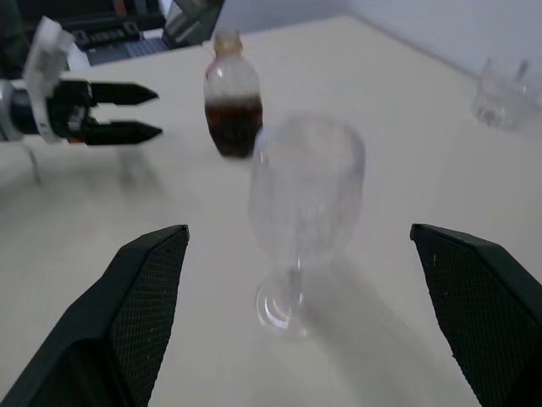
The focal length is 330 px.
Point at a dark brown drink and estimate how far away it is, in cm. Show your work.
Pixel: (234, 120)
Endpoints: (210, 131), (261, 125)
Size in pixels = √((261 - 210)² + (131 - 125)²) = 51 px
Physical size ≈ 6.3 cm
Distance from the camera = focal length · physical size / size in pixels = 330 · 6.3 / 51 = 40.8 cm
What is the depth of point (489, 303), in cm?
6.9
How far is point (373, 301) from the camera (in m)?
0.307
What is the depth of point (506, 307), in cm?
6.4
